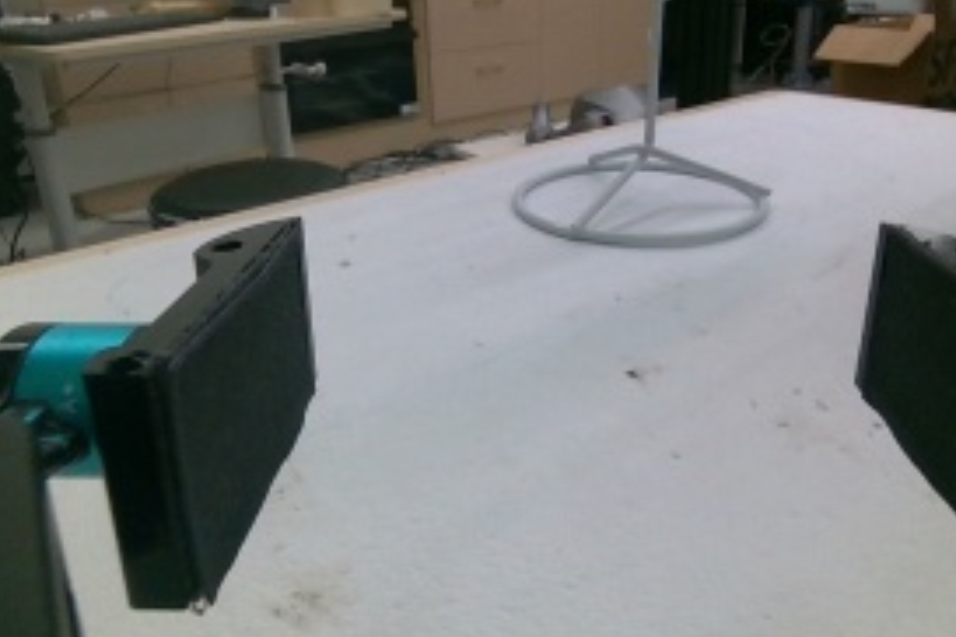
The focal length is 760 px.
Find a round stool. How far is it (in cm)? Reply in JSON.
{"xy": [239, 187], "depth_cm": 121.8}
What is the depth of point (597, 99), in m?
2.63
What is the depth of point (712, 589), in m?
0.17
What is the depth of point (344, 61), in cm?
281.1
